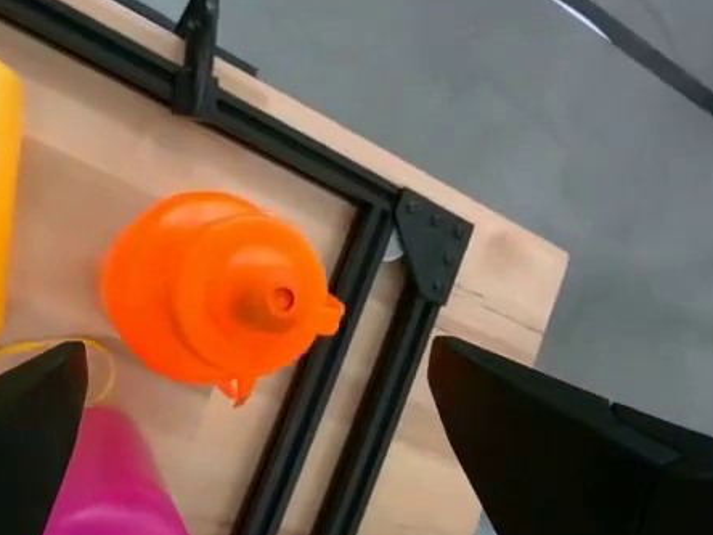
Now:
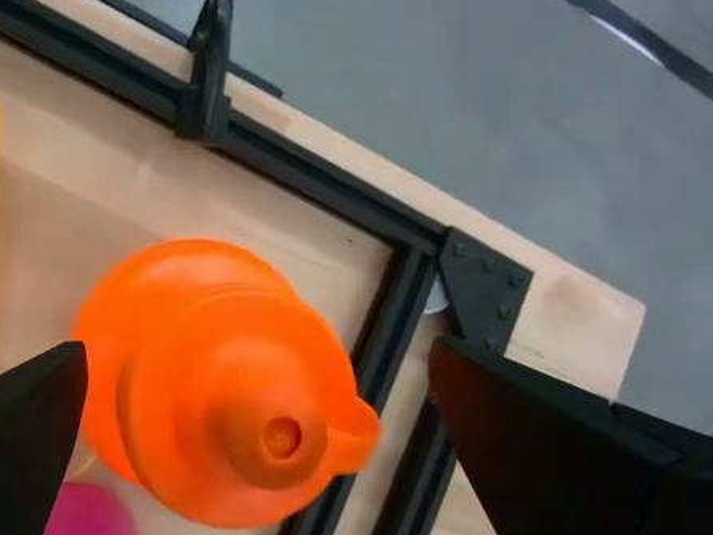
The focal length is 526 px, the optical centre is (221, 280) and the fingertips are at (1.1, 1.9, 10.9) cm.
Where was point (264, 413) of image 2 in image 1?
[269, 286]
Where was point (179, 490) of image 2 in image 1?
[213, 346]
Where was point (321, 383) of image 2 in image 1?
[304, 277]
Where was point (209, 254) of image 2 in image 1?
[213, 201]
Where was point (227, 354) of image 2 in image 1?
[237, 258]
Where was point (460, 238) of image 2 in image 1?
[412, 197]
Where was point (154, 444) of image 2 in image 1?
[193, 318]
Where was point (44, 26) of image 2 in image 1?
[55, 16]
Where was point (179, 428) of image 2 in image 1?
[208, 308]
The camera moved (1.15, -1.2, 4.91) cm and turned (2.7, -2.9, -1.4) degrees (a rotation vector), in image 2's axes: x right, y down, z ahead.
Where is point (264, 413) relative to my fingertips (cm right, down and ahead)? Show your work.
Same point in image 1: (269, 286)
Lens distortion: small
Without the rotation = (269, 286) rotated by (-2.7, 2.9, 1.4) degrees = (296, 312)
Parallax in y = 312 − 413 = -101 px
Pixels from centre = 312 − 280 = 32 px
Depth = (focal length × move down − pixels from centre × move ahead) / parallax = (526 × (-1.2) − 32 × 4.91) / (-101) = (-631.2 − 157.12) / (-101) = -788.32 / (-101) = 7.8 cm
Right of the camera = (x − centre x) × depth / focal length = (264 − 221) × 7.8 / 526 = 0.6 cm
Down from the camera = (y − centre y) × depth / focal length = (413 − 280) × 7.8 / 526 = 2.0 cm
Offset = (right, down, depth) − fingertips = (0.6, 2.0, 7.8) − (1.1, 1.9, 10.9) = (-0.5, 0.1, -3.1) cm
Between the fingers? maybe
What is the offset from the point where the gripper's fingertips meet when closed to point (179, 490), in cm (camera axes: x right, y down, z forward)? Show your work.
Same point in image 1: (213, 346)
Lens distortion: small
Without the rotation = (213, 346) rotated by (-2.7, 2.9, 1.4) degrees = (238, 371)
Parallax in y = 371 − 490 = -119 px
Pixels from centre = 371 − 280 = 91 px
Depth = (focal length × move down − pixels from centre × move ahead) / parallax = (526 × (-1.2) − 91 × 4.91) / (-119) = (-631.2 − 446.81) / (-119) = -1078.01 / (-119) = 9.1 cm
Right of the camera = (x − centre x) × depth / focal length = (179 − 221) × 9.1 / 526 = -0.7 cm
Down from the camera = (y − centre y) × depth / focal length = (490 − 280) × 9.1 / 526 = 3.6 cm
Offset = (right, down, depth) − fingertips = (-0.7, 3.6, 9.1) − (1.1, 1.9, 10.9) = (-1.8, 1.7, -1.8) cm
Between the fingers? maybe
